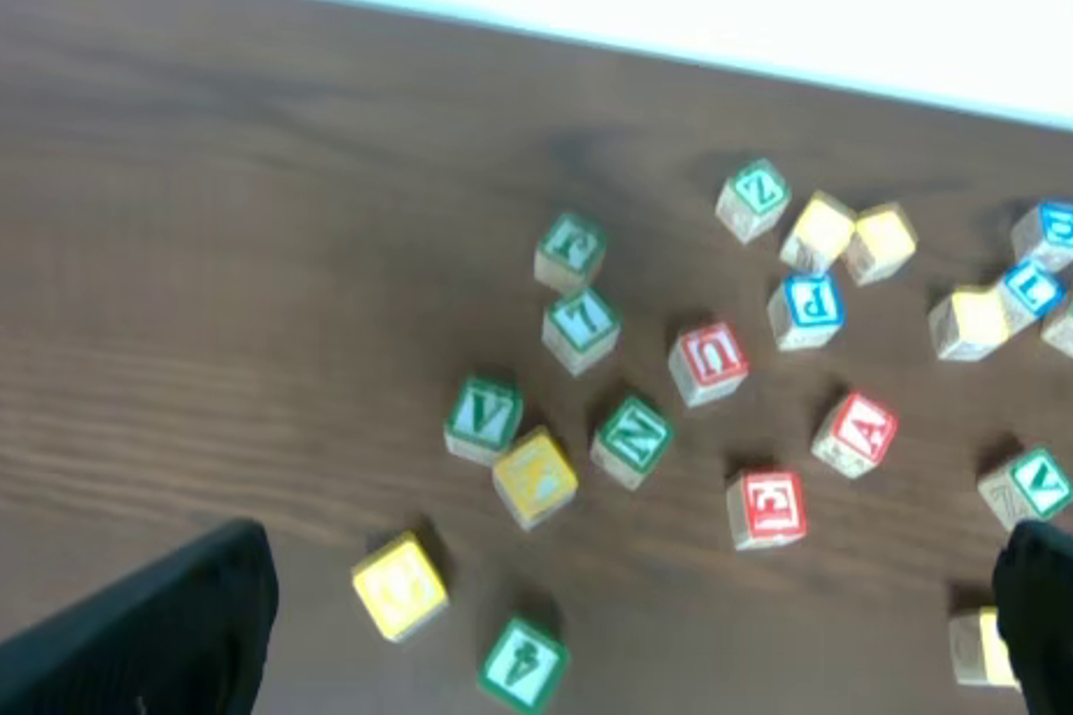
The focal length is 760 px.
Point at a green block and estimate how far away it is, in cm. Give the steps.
Pixel: (637, 435)
Edges: (611, 415), (663, 454)
Size in pixels = sqrt((663 - 611)^2 + (454 - 415)^2) = 65 px
Physical size: about 3.2 cm
Depth = focal length * physical size / size in pixels = 760 * 3.2 / 65 = 37.4 cm
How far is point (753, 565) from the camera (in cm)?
38.2
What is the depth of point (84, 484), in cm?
35.1
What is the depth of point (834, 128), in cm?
52.8
